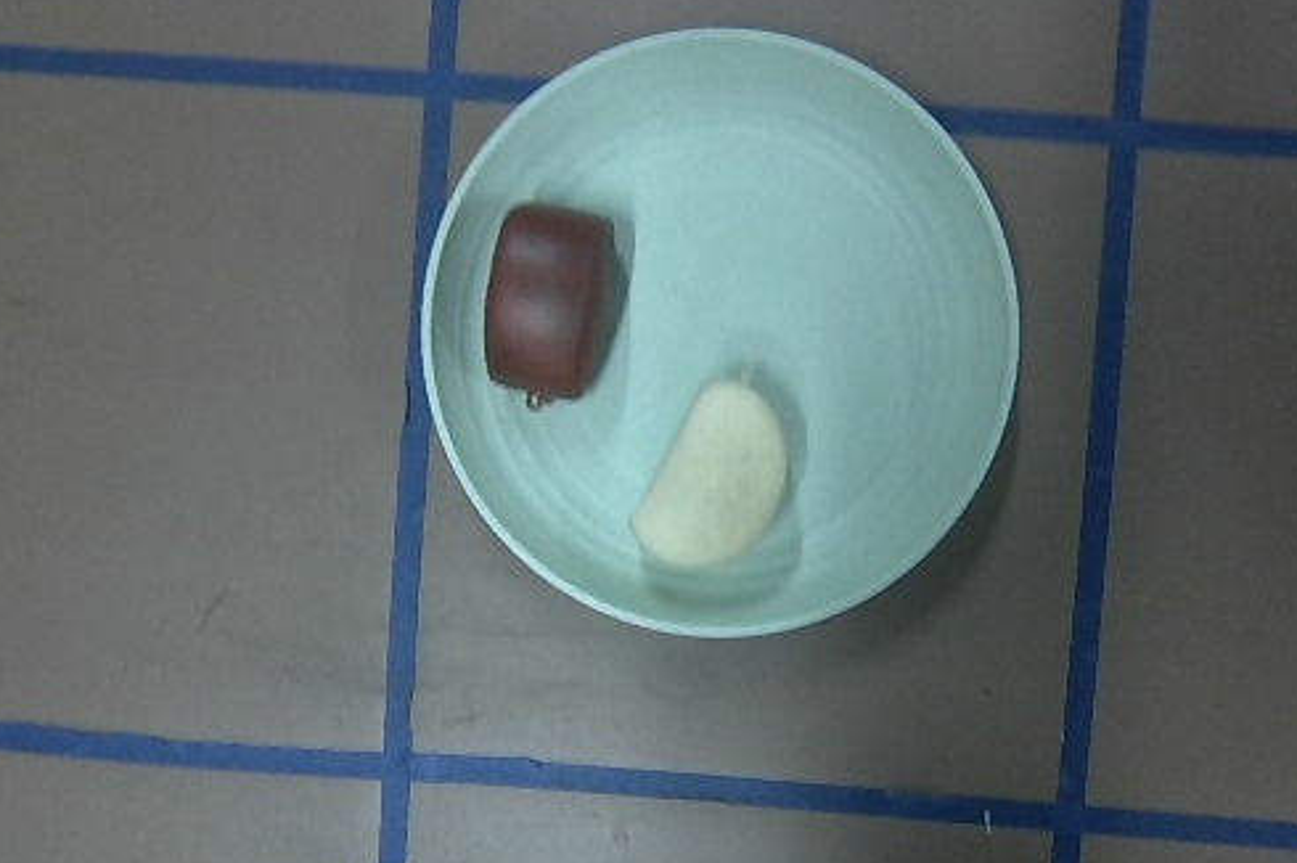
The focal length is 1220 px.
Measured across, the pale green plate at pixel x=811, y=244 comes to 199mm.
